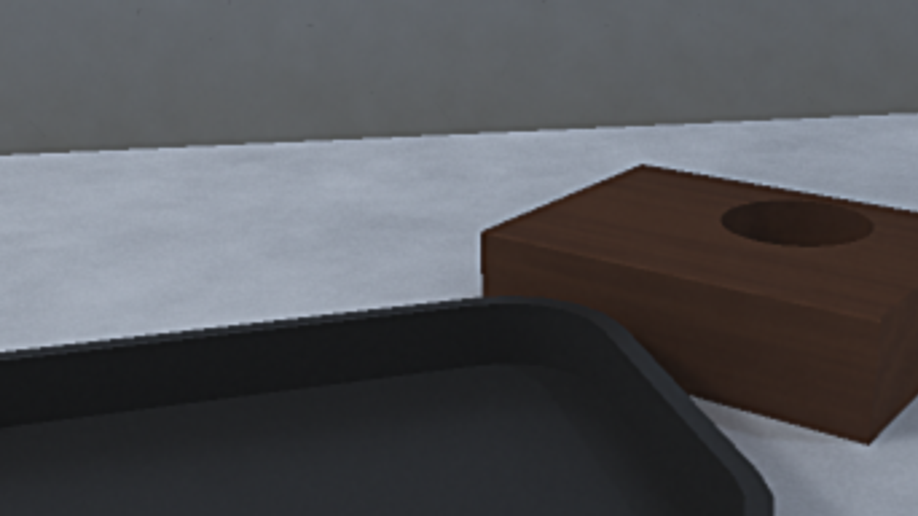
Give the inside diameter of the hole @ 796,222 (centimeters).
~3 cm.
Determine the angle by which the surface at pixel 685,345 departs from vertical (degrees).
~0°.
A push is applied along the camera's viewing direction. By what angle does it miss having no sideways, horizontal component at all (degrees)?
~71°.
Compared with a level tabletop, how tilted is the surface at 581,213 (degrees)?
~0°.
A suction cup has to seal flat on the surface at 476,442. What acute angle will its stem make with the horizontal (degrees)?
~90°.
